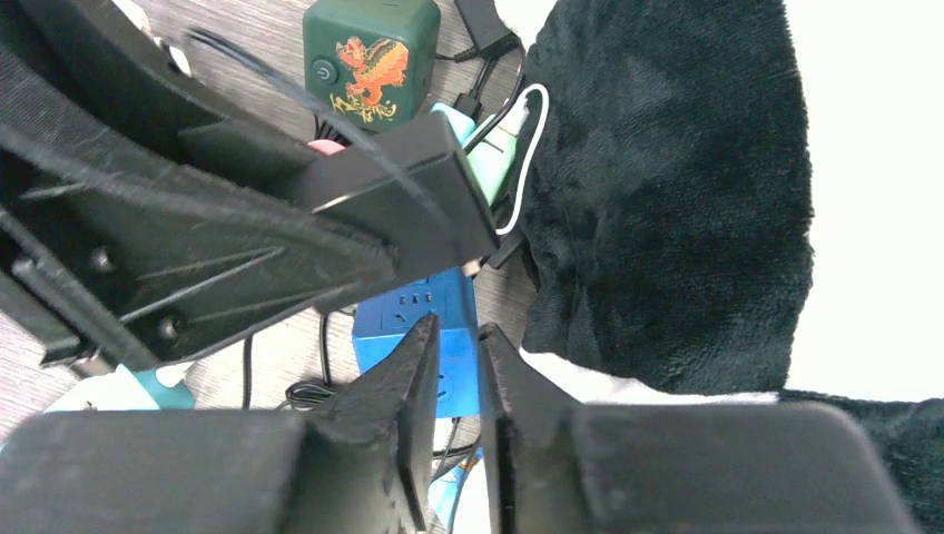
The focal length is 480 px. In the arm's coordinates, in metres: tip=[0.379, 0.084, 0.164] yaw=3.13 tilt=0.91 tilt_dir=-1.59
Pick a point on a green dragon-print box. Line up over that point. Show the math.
Green dragon-print box: pixel (372, 38)
Going straight down, the gripper lands at: (456, 317)
Offset right in the image ≈ -0.039 m
Offset up in the image ≈ 0.130 m
Image right, in the arm's axes = (cos(yaw), sin(yaw)) = (cos(3.13), sin(3.13)) = (-1.000, 0.012)
Image up, in the arm's axes = (-sin(yaw), cos(yaw)) = (-0.012, -1.000)
Move = offset right × image right + offset up × image up = -0.039 × (-1.000, 0.012) + 0.130 × (-0.012, -1.000) = (0.037, -0.130) m
Goal = tip + move = (0.379, 0.084) + (0.037, -0.130) = (0.416, -0.046) m
Distance to move = √(0.037² + (-0.130)²) = 0.135 m
Lined up before the move (within 0.02 m)? 0.135 ≥ 0.02, so no
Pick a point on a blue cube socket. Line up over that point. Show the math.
Blue cube socket: pixel (391, 312)
Going straight down, the gripper lands at: (456, 317)
Offset right in the image ≈ -0.032 m
Offset up in the image ≈ 0.003 m
Image right, in the arm's axes = (cos(yaw), sin(yaw)) = (cos(3.13), sin(3.13)) = (-1.000, 0.012)
Image up, in the arm's axes = (-sin(yaw), cos(yaw)) = (-0.012, -1.000)
Move = offset right × image right + offset up × image up = -0.032 × (-1.000, 0.012) + 0.003 × (-0.012, -1.000) = (0.032, -0.003) m
Goal = tip + move = (0.379, 0.084) + (0.032, -0.003) = (0.411, 0.081) m
Distance to move = √(0.032² + (-0.003)²) = 0.032 m
Lined up before the move (within 0.02 m)? 0.032 ≥ 0.02, so no
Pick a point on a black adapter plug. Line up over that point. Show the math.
Black adapter plug: pixel (493, 38)
Going straight down, the gripper lands at: (456, 317)
Offset right in the image ≈ 0.021 m
Offset up in the image ≈ 0.154 m
Image right, in the arm's axes = (cos(yaw), sin(yaw)) = (cos(3.13), sin(3.13)) = (-1.000, 0.012)
Image up, in the arm's axes = (-sin(yaw), cos(yaw)) = (-0.012, -1.000)
Move = offset right × image right + offset up × image up = 0.021 × (-1.000, 0.012) + 0.154 × (-0.012, -1.000) = (-0.023, -0.154) m
Goal = tip + move = (0.379, 0.084) + (-0.023, -0.154) = (0.356, -0.070) m
Distance to move = √((-0.023)² + (-0.154)²) = 0.156 m
Lined up before the move (within 0.02 m)? 0.156 ≥ 0.02, so no
